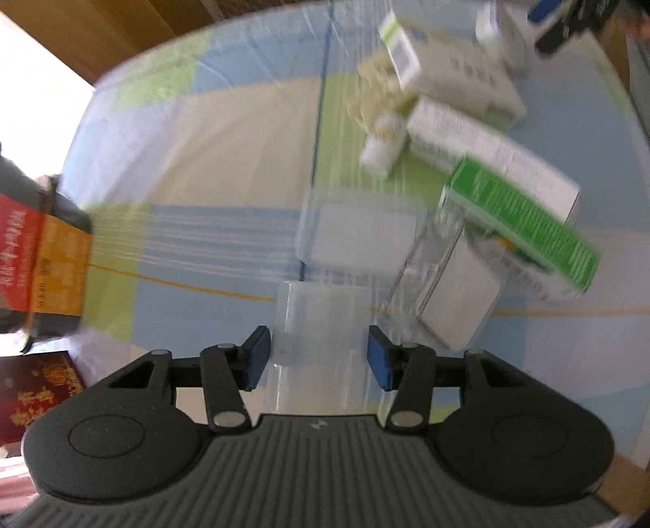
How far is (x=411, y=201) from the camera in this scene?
0.20 meters

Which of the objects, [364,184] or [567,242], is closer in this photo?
[567,242]

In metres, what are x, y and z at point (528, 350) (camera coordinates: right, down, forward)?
(0.143, 0.061, 0.163)

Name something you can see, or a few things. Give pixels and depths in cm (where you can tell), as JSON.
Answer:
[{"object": "clear packet", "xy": [459, 293]}, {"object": "white medicine box", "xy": [451, 81], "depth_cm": 18.3}, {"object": "clear plastic container", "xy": [319, 321]}, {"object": "green-and-white box", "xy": [520, 219], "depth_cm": 14.5}, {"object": "small white bottle", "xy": [382, 150], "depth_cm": 21.7}]

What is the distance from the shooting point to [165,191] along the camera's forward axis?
261 mm

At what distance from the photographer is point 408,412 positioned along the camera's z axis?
0.06m

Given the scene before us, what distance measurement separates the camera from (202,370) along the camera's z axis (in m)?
0.08

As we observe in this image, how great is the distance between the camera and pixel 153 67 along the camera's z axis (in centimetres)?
32.5

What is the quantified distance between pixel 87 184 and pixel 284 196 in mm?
292

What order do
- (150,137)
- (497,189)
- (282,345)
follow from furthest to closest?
(150,137), (497,189), (282,345)

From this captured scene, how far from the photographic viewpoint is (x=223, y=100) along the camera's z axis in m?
0.27

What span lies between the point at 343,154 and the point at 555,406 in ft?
0.70

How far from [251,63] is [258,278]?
0.771 ft

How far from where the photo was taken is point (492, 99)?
7.40 inches

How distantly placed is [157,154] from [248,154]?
0.12m

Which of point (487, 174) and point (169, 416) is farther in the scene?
point (487, 174)

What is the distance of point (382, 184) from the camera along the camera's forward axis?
21.3 centimetres

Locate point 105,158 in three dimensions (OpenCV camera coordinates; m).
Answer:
(-0.273, -0.131, 0.303)
